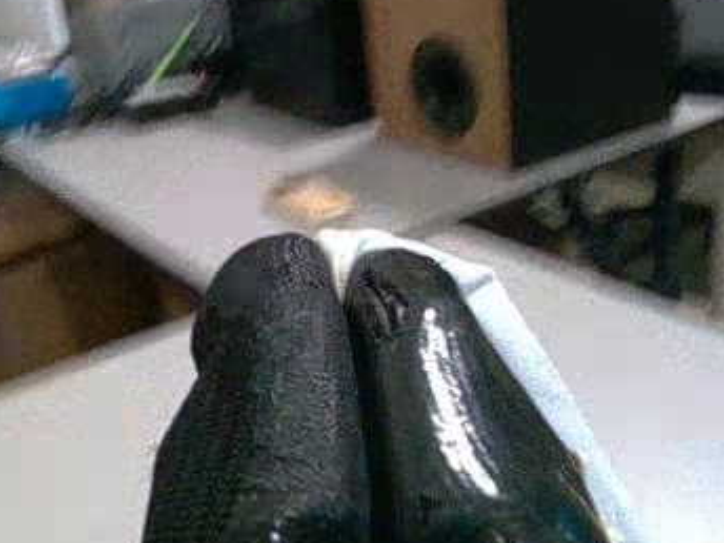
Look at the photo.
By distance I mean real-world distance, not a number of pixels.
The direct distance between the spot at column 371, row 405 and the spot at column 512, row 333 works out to 2 cm.
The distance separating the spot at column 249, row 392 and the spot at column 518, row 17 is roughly 85 cm.
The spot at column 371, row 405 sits 7 cm from the camera.
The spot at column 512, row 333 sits 9 cm from the camera.
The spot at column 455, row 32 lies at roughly 92 cm from the camera.
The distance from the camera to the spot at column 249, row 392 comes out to 7 cm.
